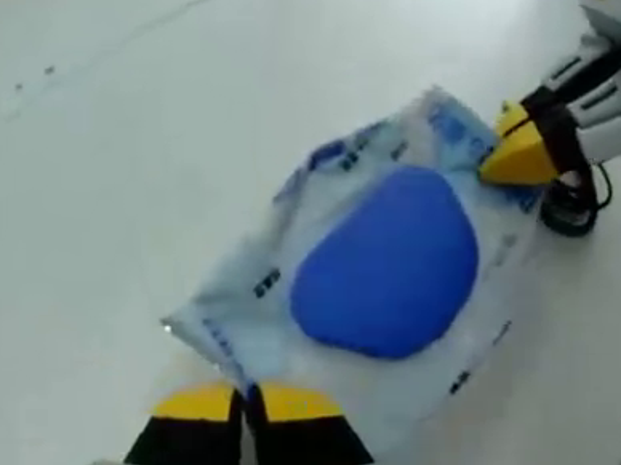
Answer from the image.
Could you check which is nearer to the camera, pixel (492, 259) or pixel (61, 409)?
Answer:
pixel (61, 409)
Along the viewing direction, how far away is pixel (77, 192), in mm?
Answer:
roughly 166 mm
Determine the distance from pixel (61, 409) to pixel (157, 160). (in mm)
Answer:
roughly 150 mm
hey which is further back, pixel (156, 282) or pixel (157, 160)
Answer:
pixel (157, 160)
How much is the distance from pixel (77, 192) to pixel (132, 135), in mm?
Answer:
roughly 51 mm
